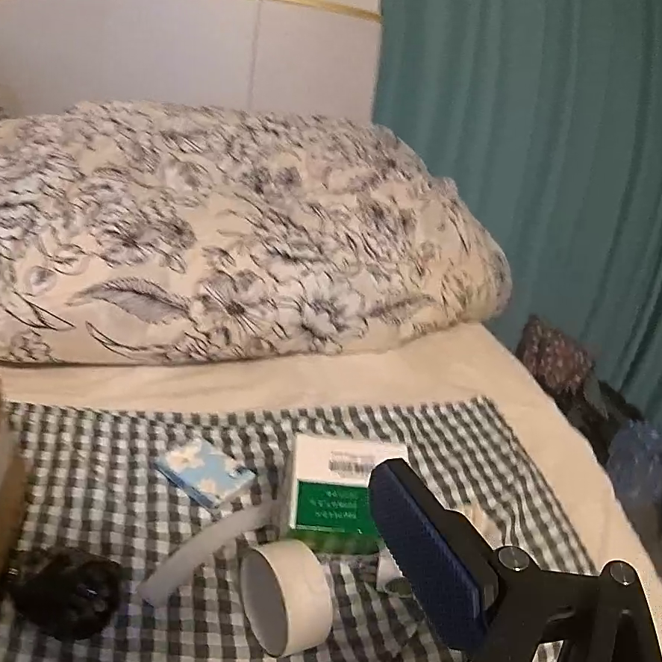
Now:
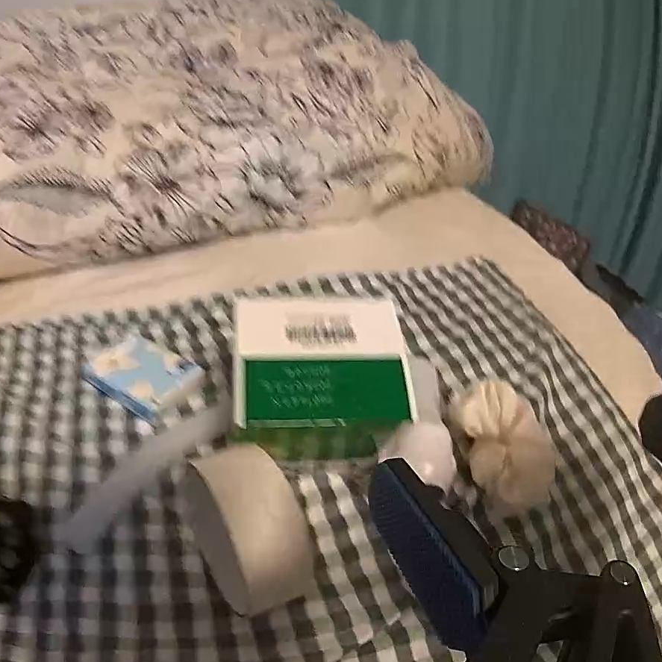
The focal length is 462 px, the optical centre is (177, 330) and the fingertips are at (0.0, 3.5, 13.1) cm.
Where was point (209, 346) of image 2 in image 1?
[258, 455]
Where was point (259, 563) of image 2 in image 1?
[299, 619]
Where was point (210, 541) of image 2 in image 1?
[253, 603]
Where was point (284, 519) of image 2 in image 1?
[317, 592]
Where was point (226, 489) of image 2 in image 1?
[279, 568]
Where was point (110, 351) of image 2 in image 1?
[180, 450]
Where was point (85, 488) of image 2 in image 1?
[158, 557]
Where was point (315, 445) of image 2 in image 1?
[337, 543]
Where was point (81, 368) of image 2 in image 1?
[155, 459]
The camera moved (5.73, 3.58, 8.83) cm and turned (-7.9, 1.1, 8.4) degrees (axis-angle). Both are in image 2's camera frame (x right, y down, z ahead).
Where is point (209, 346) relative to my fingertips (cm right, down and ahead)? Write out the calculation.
Same point in image 1: (258, 455)
Lens distortion: too large to triangulate
Depth by eye ≈ 35.7 cm
Right of the camera = (x − centre x) × depth / focal length = (209 − 177) × 35.7 / 462 = 2.5 cm
Down from the camera = (y − centre y) × depth / focal length = (346 − 330) × 35.7 / 462 = 1.2 cm
From the fingertips = (right, down, depth) − fingertips = (2.5, 1.2, 35.7) − (0.0, 3.5, 13.1) = (2.5, -2.3, 22.6) cm
Would closing now pinch that exact spot? no
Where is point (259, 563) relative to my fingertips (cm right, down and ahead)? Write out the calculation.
Same point in image 1: (299, 619)
Lens distortion: too large to triangulate
Depth by eye ≈ 16.1 cm
Right of the camera ≈ 3.2 cm
Down from the camera ≈ 9.0 cm
From the fingertips = (right, down, depth) − fingertips = (3.2, 9.0, 16.1) − (0.0, 3.5, 13.1) = (3.2, 5.5, 3.0) cm
Would closing now pinch that exact spot? no
